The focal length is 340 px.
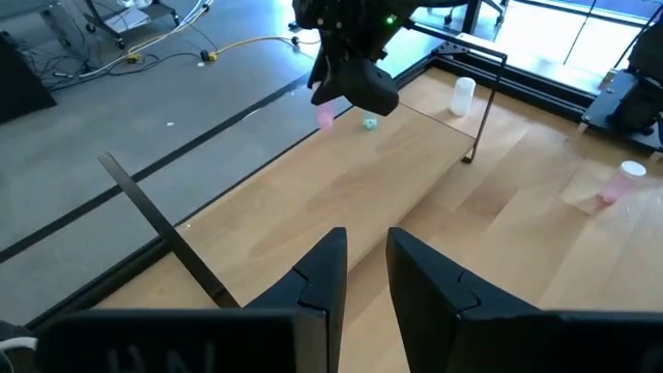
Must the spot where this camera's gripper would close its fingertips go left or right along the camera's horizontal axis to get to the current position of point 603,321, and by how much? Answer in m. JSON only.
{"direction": "right", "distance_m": 0.018}

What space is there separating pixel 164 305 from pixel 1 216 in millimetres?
1938

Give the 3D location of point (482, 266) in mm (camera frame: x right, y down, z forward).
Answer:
(185, 97, 418)

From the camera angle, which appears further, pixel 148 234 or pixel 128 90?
pixel 128 90

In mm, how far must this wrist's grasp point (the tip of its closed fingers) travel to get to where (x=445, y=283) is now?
43

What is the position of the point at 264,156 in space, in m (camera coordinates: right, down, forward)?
(-0.387, -0.179, 1.859)

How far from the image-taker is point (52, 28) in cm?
263.1

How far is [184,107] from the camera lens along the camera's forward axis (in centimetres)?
224.8

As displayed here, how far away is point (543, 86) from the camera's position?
0.642 meters

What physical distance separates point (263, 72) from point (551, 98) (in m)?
2.225

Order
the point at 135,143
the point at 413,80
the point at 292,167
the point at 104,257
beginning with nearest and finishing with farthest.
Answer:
the point at 292,167 < the point at 413,80 < the point at 104,257 < the point at 135,143

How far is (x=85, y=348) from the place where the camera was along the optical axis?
37 mm

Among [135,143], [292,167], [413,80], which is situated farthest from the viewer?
[135,143]

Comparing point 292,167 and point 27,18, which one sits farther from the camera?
point 27,18

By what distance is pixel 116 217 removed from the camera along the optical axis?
1629 millimetres

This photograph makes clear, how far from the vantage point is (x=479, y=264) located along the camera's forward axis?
42.0cm

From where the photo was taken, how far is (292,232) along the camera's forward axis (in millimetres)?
411

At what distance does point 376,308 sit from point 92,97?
109.61 inches

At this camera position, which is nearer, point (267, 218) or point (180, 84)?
point (267, 218)

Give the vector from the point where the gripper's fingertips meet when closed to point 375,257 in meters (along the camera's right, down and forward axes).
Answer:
(0.043, 0.069, 0.324)

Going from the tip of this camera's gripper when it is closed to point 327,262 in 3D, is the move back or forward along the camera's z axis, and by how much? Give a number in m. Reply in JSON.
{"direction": "back", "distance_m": 0.030}

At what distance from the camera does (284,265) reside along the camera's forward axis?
382 millimetres

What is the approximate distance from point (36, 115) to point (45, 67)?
25.11 inches

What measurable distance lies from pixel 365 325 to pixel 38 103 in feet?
9.665

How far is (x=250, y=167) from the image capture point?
5.948 ft

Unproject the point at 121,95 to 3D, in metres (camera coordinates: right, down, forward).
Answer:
(-1.527, -0.671, 2.383)

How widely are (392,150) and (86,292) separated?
0.441 m
